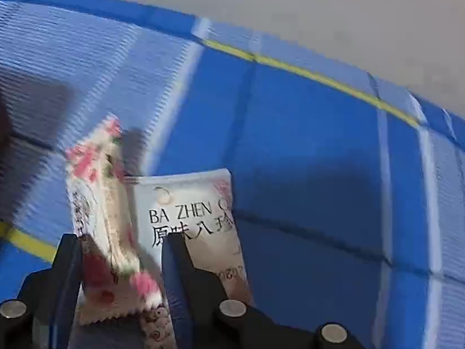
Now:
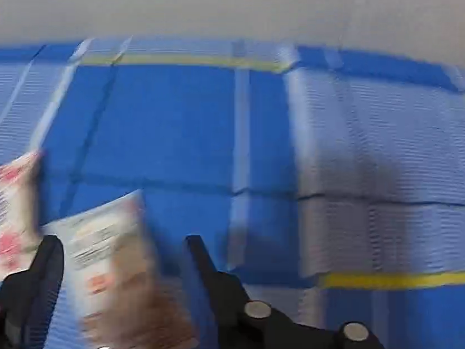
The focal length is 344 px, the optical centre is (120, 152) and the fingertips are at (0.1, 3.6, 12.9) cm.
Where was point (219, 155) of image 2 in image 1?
[364, 210]
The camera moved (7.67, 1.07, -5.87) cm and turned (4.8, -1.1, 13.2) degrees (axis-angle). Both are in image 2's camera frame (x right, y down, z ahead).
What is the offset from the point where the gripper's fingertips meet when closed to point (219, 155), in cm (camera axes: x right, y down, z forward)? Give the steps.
Match in image 1: (364, 210)
Lens distortion: too large to triangulate
Depth by eye ≈ 19.5 cm
Right of the camera ≈ 5.8 cm
Down from the camera ≈ 0.2 cm
From the fingertips = (right, down, depth) - fingertips = (5.8, 0.2, 19.5) - (0.1, 3.6, 12.9) = (5.7, -3.4, 6.6) cm
Between the fingers? no
